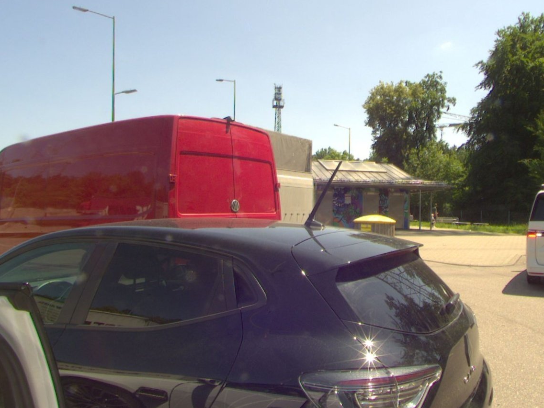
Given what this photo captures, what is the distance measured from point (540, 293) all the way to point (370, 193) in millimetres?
21449

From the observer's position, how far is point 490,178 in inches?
1922

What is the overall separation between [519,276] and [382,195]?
63.5 feet

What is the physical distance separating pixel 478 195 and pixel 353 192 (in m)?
32.5

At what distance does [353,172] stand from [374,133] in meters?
39.2

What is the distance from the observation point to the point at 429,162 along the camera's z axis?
46.3 m

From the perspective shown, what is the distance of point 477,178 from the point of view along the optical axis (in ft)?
178

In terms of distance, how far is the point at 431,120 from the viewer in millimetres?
65018

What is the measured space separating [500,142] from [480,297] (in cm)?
4571

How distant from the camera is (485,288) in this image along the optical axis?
872cm

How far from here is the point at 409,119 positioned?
64.1 meters

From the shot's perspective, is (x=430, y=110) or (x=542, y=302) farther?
(x=430, y=110)

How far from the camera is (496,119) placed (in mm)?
49118

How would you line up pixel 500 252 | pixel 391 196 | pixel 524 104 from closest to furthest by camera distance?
pixel 500 252, pixel 391 196, pixel 524 104

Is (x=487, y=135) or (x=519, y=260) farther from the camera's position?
(x=487, y=135)

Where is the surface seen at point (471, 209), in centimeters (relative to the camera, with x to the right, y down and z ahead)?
(2531, 61, 5618)

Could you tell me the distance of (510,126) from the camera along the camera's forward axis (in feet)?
152

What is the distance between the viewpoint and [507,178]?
49851 mm

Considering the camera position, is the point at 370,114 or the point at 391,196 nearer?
the point at 391,196

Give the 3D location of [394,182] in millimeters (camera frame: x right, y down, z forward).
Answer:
(7707, -1253, 27934)

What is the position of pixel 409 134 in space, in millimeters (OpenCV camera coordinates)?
(19341, -9070, 62298)

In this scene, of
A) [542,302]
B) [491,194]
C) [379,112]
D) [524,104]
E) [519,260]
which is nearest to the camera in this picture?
[542,302]

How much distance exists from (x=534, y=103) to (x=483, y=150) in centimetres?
679
